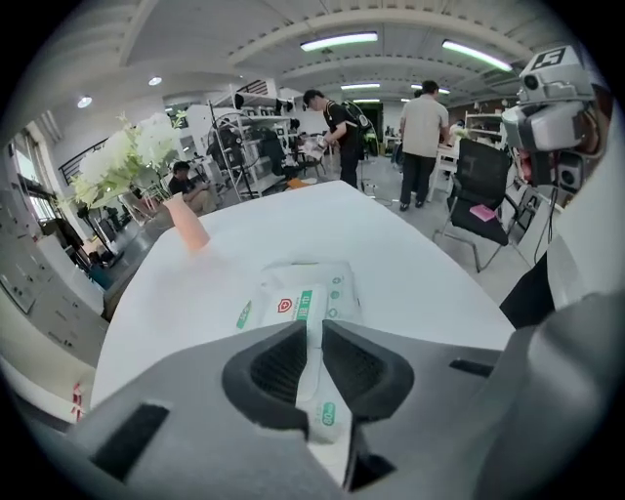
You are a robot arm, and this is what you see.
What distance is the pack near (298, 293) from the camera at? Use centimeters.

Approx. 14.7 cm

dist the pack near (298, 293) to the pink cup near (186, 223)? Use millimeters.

Approx. 307 mm

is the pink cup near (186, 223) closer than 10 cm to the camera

No

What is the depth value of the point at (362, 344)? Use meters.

Approx. 0.068 m

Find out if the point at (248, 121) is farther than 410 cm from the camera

No

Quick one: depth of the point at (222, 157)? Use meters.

Approx. 2.326 m

